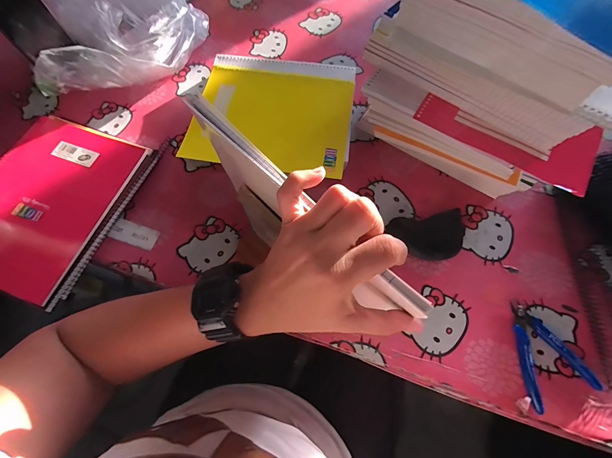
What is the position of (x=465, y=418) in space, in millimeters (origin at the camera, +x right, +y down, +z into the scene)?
(602, 717, 1064)

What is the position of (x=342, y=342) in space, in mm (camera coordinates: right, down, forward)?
(46, 144, 357)

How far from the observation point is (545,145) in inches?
12.56

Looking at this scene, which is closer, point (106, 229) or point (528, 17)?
point (528, 17)

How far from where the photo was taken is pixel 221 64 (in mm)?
496

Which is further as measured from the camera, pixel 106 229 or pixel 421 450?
pixel 421 450

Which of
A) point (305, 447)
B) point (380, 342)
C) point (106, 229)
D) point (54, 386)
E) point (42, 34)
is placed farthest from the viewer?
point (42, 34)

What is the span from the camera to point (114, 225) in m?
0.417

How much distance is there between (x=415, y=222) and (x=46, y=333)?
0.426 meters

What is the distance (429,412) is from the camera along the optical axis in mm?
1132

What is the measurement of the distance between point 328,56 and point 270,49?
0.115 meters

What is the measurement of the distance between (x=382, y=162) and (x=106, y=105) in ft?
1.613

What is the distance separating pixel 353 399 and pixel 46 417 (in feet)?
1.306

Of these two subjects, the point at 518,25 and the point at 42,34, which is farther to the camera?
the point at 42,34

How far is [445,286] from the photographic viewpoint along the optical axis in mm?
382

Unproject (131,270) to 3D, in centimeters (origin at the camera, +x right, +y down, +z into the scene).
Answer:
(-24.6, 5.9, 39.7)

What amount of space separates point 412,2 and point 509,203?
0.308 metres

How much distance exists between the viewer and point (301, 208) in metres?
0.197

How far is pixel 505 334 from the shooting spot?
0.359 metres

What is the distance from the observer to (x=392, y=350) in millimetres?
353

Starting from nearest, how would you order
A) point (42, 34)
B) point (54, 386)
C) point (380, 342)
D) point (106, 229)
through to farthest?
point (54, 386) < point (380, 342) < point (106, 229) < point (42, 34)

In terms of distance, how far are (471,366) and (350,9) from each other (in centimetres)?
69.6

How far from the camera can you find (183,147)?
1.419 feet
